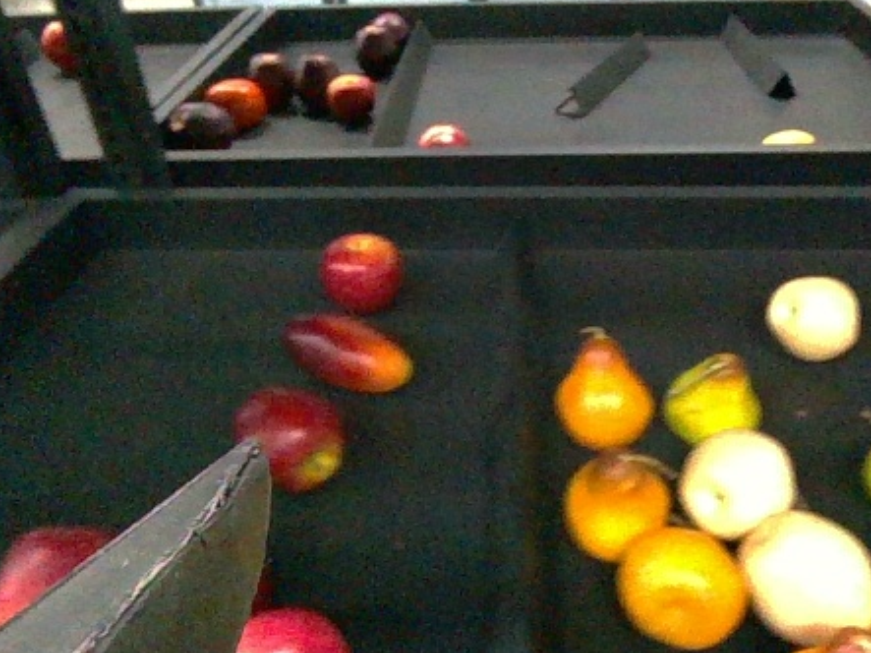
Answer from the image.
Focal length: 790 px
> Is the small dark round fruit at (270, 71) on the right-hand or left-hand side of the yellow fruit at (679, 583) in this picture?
left
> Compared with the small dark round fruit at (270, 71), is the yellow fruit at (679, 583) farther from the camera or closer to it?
closer
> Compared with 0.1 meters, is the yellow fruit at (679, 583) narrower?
yes
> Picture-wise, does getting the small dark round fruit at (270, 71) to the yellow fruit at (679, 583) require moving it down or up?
down
